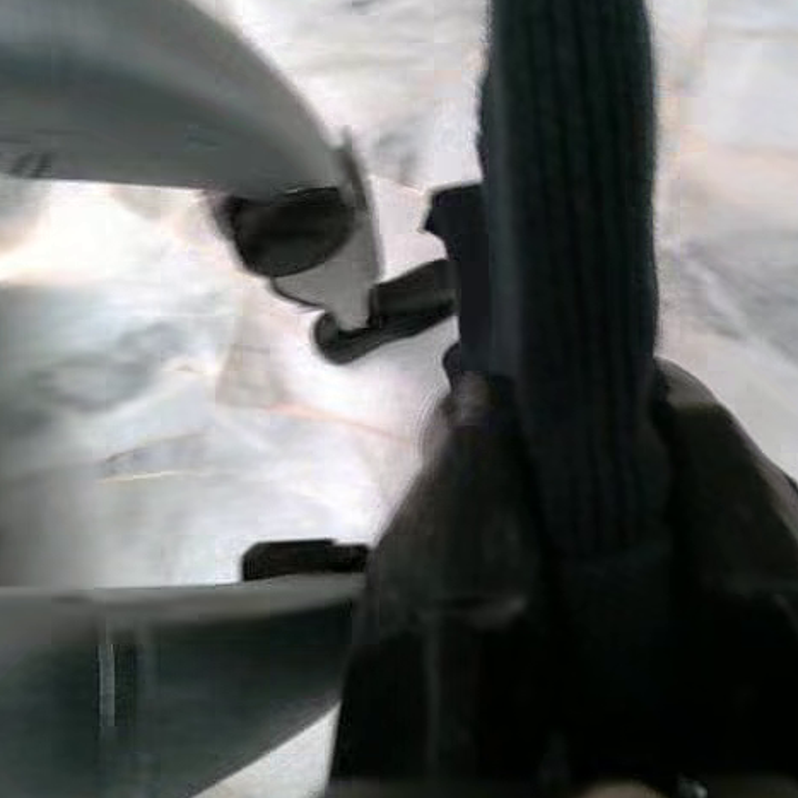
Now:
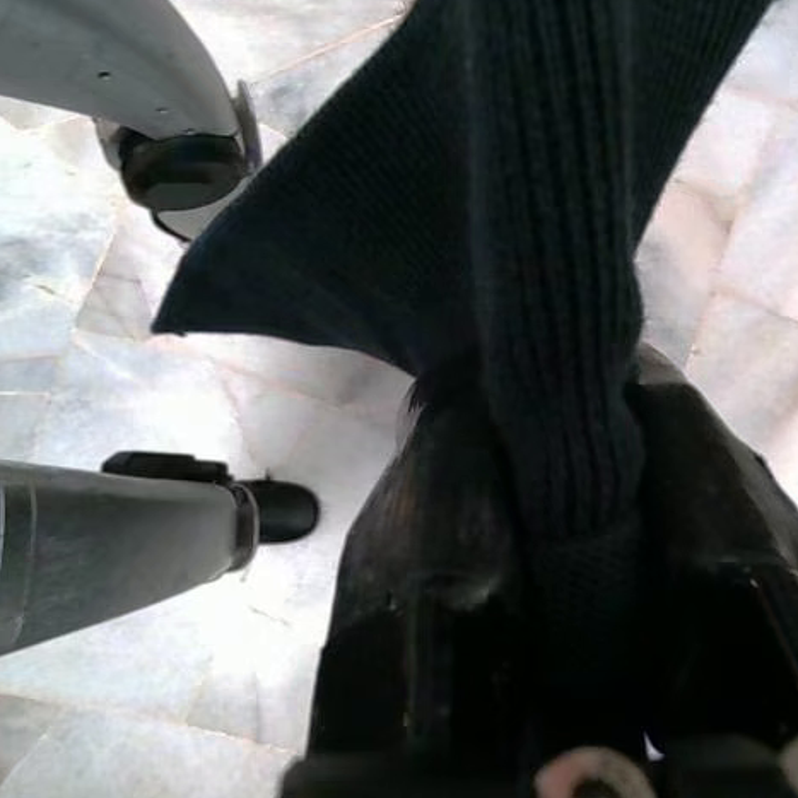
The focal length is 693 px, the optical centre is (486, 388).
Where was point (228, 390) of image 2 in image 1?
[363, 451]
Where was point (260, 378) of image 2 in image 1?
[393, 436]
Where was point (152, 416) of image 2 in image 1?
[292, 485]
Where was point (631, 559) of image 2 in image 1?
on the gripper
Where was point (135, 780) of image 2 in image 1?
out of view
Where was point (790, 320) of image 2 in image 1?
out of view
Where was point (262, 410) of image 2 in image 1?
[398, 469]
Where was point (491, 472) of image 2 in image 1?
on the gripper
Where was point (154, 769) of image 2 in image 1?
out of view
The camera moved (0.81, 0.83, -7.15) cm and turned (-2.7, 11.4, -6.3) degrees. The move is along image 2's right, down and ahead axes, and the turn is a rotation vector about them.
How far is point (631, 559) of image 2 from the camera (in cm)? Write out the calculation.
In image 1: it moves with the camera, so can't triangulate
Estimated depth ≈ 6.1 cm
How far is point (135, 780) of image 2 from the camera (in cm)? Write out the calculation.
In image 1: out of view, so can't triangulate
Estimated depth ≈ 71.7 cm
